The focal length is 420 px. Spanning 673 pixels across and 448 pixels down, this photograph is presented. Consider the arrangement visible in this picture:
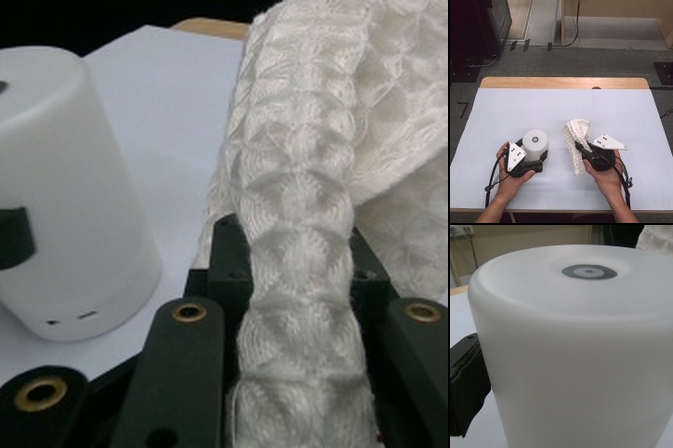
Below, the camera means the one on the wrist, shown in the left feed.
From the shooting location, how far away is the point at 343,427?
62mm

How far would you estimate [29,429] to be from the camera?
5.2cm

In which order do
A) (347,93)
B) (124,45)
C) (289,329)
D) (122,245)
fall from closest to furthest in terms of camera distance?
(289,329)
(347,93)
(122,245)
(124,45)

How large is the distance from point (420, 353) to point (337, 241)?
0.023 meters

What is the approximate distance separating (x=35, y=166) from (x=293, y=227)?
112mm

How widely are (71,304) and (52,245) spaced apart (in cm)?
3.9

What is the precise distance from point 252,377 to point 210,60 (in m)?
0.442

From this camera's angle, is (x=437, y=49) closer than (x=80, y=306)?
Yes

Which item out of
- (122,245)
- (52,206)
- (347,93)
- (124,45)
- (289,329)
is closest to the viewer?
(289,329)

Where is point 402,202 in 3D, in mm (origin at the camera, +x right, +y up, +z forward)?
(57, 7, 129)

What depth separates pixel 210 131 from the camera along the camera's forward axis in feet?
1.152

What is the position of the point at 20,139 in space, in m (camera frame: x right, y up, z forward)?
(-0.068, 0.028, 0.144)

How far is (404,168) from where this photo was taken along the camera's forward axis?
9.9cm

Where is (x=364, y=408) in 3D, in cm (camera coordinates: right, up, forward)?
(2.2, -2.9, 6.5)

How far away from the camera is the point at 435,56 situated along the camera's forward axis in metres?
0.104

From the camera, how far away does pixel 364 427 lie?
0.064m

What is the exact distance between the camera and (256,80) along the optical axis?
0.321 feet

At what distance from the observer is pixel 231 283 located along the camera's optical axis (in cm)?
8.0

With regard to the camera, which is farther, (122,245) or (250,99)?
(122,245)

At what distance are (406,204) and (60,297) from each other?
0.152 metres

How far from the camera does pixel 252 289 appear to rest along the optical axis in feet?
0.263

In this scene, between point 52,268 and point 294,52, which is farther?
point 52,268
